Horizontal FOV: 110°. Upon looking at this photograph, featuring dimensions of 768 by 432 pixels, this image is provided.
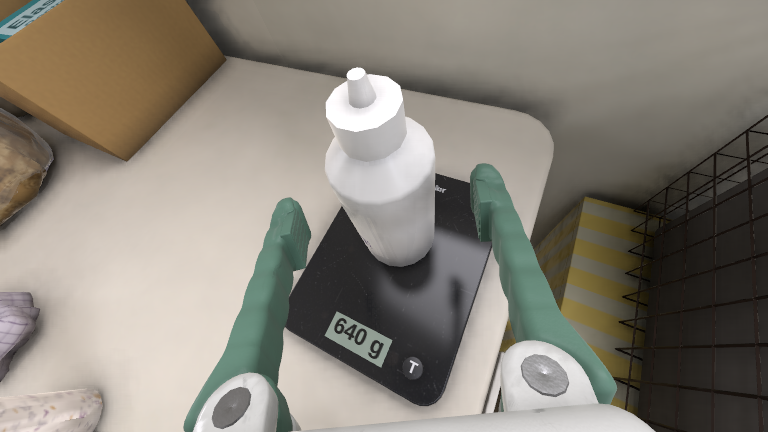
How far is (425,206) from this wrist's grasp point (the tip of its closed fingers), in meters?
0.030

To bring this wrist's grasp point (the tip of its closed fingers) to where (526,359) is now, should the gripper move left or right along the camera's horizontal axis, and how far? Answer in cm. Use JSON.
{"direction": "right", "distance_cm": 3.3}

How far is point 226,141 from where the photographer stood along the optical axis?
42.8cm

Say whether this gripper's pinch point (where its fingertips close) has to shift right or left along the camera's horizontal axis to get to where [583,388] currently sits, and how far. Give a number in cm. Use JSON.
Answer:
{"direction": "right", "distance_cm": 4.1}

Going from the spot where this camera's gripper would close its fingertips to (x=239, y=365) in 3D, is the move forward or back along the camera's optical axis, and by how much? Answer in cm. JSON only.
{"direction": "back", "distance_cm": 9.5}

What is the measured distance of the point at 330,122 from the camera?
0.446 ft

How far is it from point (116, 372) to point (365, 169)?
36.4cm

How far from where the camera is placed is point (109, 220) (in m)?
0.392

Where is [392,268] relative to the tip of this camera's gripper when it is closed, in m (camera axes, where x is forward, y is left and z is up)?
(0.099, -0.007, -0.061)

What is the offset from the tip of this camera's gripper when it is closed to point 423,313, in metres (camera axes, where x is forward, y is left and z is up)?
(0.076, -0.035, -0.098)

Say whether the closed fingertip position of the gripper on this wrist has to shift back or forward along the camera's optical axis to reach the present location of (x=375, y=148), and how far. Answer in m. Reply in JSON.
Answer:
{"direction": "back", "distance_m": 0.037}

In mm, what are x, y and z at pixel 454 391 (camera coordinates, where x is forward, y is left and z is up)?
(237, -61, -152)

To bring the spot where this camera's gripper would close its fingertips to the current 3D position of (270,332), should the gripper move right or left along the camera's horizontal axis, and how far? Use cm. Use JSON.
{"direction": "left", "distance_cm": 4.3}

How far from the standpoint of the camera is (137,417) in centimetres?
26.8

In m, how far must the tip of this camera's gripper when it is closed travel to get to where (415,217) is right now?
0.025

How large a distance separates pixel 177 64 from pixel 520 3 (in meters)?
0.523

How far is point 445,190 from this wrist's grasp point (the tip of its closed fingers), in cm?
14.8

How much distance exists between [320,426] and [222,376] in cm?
21.3

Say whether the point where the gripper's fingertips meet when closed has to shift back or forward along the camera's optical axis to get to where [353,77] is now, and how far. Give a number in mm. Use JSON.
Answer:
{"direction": "back", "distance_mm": 54}

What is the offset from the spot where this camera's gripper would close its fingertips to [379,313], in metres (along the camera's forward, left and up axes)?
(0.082, 0.005, -0.100)
